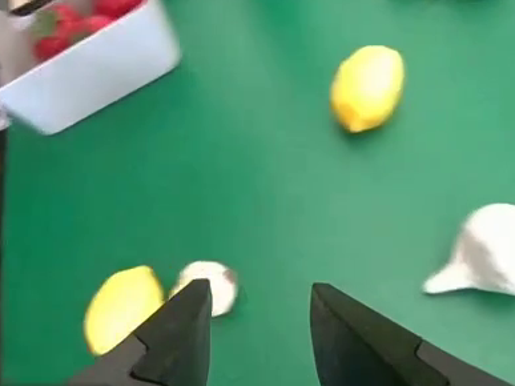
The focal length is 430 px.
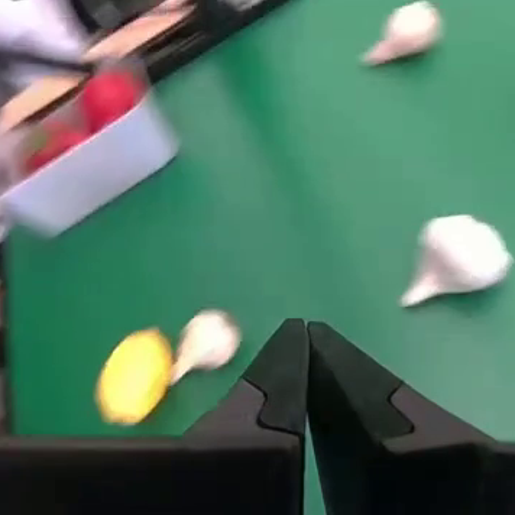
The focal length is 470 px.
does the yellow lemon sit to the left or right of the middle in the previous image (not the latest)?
right
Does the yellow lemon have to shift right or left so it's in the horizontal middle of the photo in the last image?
right
